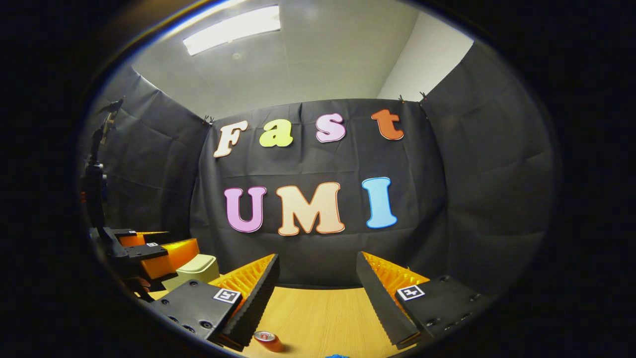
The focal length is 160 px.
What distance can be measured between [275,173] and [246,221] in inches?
14.21

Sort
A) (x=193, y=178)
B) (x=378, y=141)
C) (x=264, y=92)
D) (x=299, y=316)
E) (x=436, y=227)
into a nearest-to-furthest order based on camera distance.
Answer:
1. (x=299, y=316)
2. (x=436, y=227)
3. (x=378, y=141)
4. (x=193, y=178)
5. (x=264, y=92)

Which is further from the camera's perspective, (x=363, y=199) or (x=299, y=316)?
(x=363, y=199)

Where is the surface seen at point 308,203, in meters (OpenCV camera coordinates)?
(-0.022, 0.051, 0.859)

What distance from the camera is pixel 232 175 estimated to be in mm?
979

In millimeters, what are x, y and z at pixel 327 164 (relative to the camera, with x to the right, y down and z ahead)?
(82, -195, 901)

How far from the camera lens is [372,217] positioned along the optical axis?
77.8 cm

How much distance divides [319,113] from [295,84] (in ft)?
4.49

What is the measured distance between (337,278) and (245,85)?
99.81 inches

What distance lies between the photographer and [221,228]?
0.90m

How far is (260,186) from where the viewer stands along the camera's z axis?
924mm

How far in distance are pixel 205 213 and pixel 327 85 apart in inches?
91.97

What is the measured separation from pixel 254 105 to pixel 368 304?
277.9cm

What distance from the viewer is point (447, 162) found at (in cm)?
70.0

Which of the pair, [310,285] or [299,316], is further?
[310,285]

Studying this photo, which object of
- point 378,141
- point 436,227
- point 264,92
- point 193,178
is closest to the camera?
point 436,227

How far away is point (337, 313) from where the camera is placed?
0.47 m

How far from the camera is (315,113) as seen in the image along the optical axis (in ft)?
3.31

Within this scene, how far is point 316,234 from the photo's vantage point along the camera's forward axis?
813 millimetres

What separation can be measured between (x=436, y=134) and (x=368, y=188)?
0.66 m

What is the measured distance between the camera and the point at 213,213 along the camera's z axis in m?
0.94

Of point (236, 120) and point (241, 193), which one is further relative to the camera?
point (236, 120)

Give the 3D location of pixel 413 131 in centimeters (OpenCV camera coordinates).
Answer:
(64.5, -46.1, 83.6)
